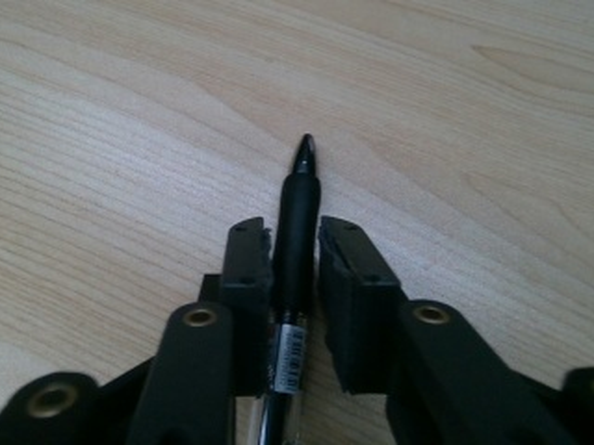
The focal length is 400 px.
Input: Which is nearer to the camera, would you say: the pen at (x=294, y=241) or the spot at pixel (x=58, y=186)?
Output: The pen at (x=294, y=241).
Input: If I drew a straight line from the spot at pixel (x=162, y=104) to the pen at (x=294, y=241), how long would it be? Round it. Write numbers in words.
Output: Seven centimetres.
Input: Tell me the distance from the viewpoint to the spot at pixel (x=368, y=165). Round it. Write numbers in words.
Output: Thirteen centimetres.
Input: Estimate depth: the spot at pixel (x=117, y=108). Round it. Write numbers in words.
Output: Thirteen centimetres.
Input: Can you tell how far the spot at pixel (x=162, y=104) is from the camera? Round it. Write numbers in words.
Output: Thirteen centimetres.
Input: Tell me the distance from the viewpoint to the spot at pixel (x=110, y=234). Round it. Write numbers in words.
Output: Eleven centimetres.
